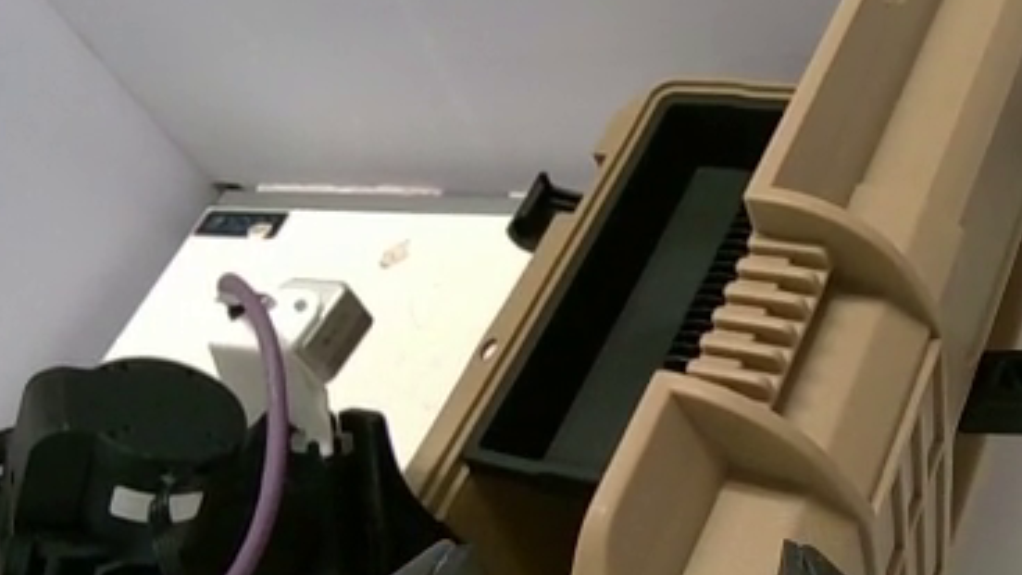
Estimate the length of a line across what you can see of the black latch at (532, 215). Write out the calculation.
True span ≈ 4.7 cm
Edge pixels: (510, 238), (559, 189)
Span in the image = √((559 − 510)² + (238 − 189)²) = 69 px
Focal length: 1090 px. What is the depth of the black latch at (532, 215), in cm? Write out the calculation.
Depth = focal length × true span / span in the image = 1090 × 4.7 / 69 = 74.2 cm
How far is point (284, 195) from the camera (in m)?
1.074
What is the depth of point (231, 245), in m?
1.052
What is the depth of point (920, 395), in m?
0.254
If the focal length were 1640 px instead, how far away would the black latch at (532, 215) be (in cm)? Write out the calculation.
Depth = focal length × true span / span in the image = 1640 × 4.7 / 69 = 111.7 cm
